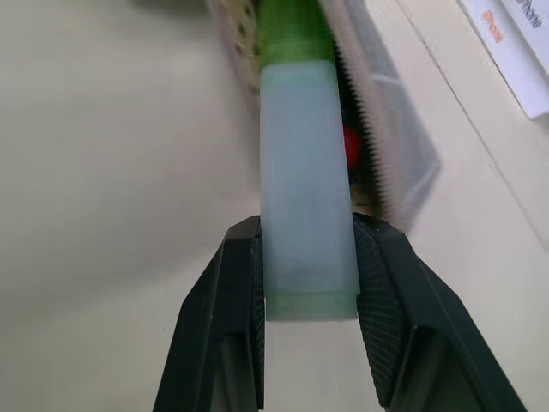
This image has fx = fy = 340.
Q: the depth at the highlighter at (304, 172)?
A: 8.7 cm
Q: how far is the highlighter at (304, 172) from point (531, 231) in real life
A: 27.3 cm
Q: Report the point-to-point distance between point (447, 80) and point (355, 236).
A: 26.7 cm
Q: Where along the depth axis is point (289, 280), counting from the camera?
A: 7.8 cm
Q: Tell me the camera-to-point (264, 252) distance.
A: 8.2 cm
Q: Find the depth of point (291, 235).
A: 8.2 cm
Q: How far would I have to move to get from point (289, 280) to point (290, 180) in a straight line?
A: 2.5 cm
